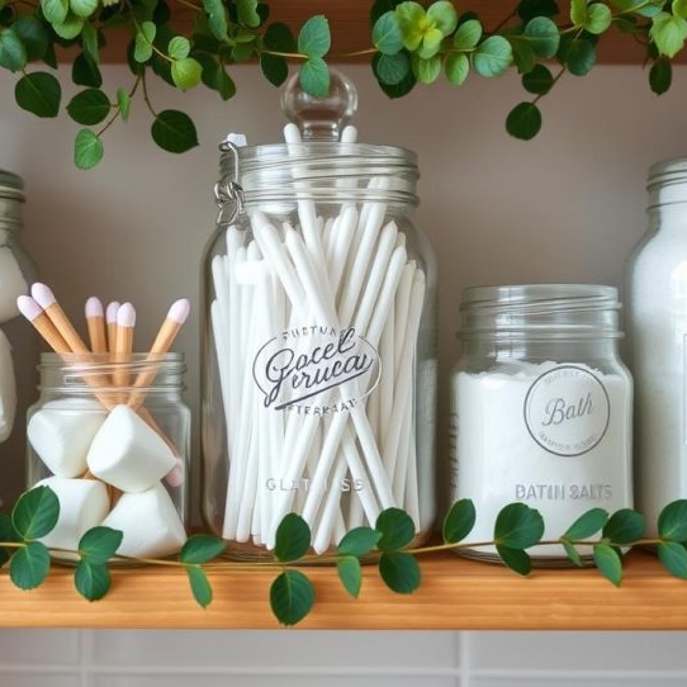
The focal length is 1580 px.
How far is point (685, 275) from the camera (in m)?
0.81
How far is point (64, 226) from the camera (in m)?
0.96
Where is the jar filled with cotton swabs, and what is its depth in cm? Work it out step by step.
Location: (318, 335)
Opposite edges: (314, 549), (333, 70)
Apparent size = √((333 − 314)² + (549 − 70)²) = 479 px
True size ≈ 24.2 cm
Depth = focal length × true size / apparent size = 1580 × 24.2 / 479 = 79.8 cm
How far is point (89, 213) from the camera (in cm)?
96.1
